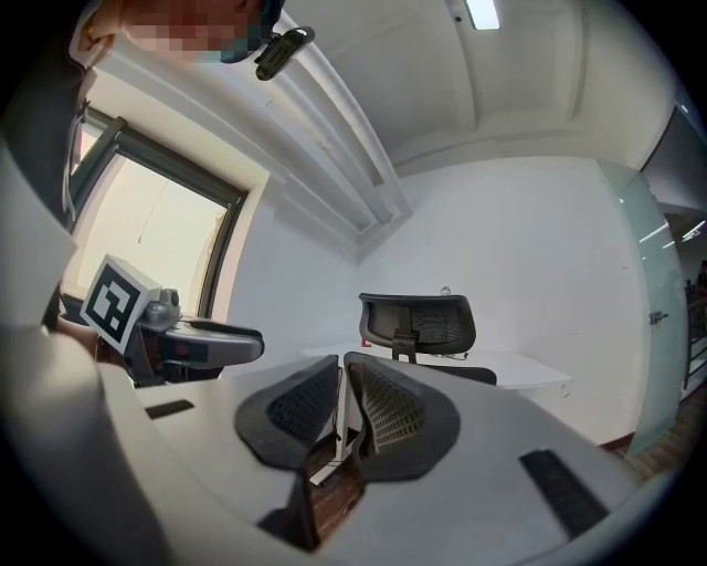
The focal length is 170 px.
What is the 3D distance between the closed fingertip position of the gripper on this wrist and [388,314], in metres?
0.361

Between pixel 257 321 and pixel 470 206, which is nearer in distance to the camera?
pixel 257 321

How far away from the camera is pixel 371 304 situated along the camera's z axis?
0.506 metres

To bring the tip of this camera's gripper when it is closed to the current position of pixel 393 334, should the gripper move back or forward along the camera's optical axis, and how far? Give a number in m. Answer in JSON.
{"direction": "forward", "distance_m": 0.320}

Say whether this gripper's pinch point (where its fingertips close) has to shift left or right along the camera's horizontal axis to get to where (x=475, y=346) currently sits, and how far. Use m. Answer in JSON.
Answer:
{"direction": "right", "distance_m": 0.792}

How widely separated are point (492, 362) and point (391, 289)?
2.847ft

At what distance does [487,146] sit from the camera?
116.7 centimetres

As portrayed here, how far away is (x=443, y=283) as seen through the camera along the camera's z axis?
1121mm

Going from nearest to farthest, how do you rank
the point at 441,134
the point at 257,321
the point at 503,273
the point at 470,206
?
the point at 257,321
the point at 503,273
the point at 470,206
the point at 441,134

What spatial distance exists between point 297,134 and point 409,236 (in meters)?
1.103

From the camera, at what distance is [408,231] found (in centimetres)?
138.1

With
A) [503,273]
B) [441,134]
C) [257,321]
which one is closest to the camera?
[257,321]

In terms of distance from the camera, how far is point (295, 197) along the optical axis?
3.295 feet

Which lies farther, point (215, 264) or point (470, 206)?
point (470, 206)

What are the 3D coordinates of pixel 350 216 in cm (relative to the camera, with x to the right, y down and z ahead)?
(-3.3, -58.3, 149.0)

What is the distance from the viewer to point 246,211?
77.6 cm

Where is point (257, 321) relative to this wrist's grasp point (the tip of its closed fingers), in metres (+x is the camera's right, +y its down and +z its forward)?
(-0.454, 0.149, 0.616)

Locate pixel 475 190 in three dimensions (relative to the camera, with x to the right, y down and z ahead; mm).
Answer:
(1020, -743, 1126)

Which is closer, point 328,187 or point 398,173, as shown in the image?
point 328,187

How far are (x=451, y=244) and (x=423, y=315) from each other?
3.322 feet

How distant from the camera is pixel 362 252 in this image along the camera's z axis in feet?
5.188

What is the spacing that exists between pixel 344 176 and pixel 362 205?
1.114ft

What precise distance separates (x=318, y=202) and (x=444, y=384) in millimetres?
1329

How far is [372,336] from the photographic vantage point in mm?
489

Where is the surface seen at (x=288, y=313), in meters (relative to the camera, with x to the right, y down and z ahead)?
(-0.365, 0.193, 0.886)

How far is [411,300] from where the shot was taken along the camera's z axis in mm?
356

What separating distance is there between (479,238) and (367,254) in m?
0.953
